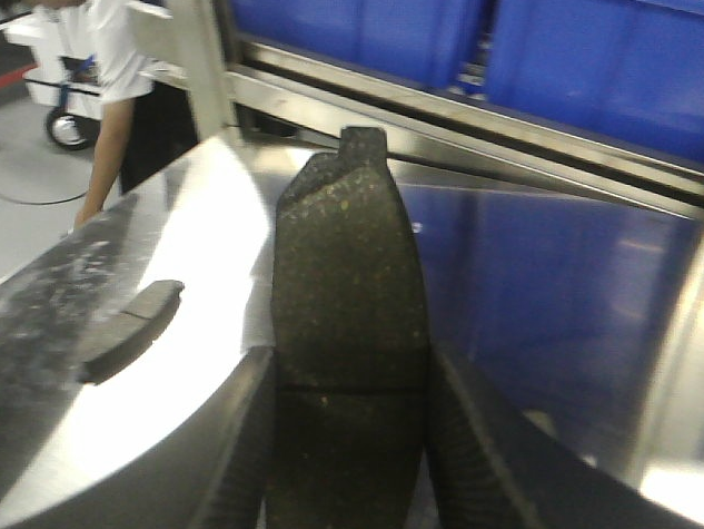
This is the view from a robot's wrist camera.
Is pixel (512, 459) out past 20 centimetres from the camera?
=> No.
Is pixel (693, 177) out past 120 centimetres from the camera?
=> No.
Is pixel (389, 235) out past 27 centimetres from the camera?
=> No.
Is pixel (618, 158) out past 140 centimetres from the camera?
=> No.
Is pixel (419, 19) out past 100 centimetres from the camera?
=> No.
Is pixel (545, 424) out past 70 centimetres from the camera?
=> No.
